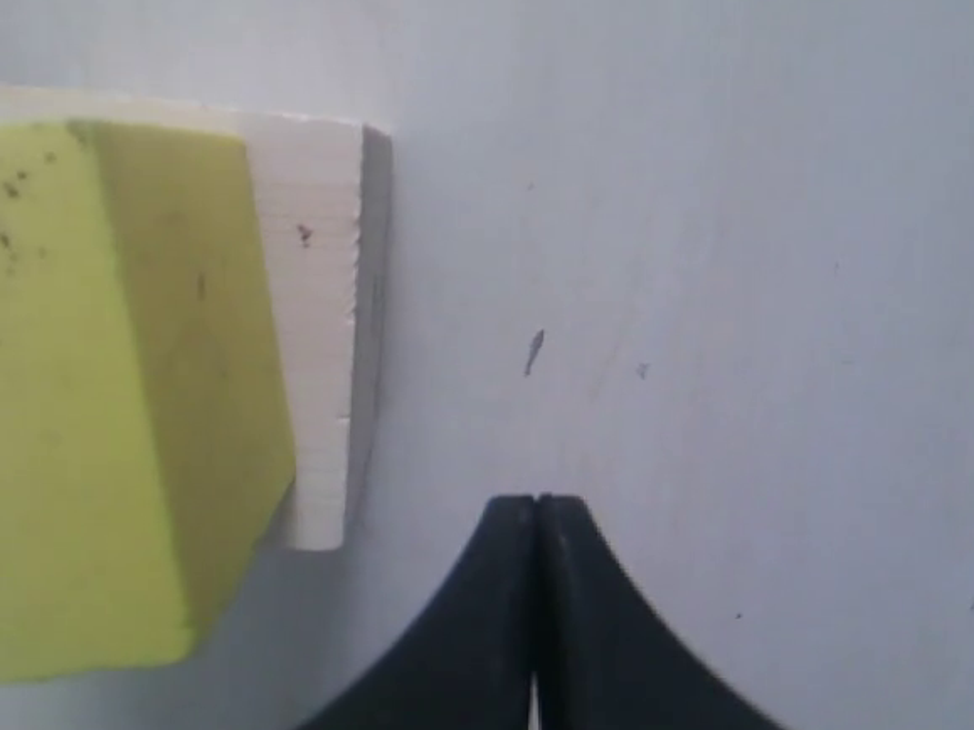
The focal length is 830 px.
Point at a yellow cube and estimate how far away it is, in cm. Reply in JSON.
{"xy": [147, 458], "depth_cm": 9.1}
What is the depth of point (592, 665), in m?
0.075
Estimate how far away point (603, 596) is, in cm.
8.8
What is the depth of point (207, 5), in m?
0.208
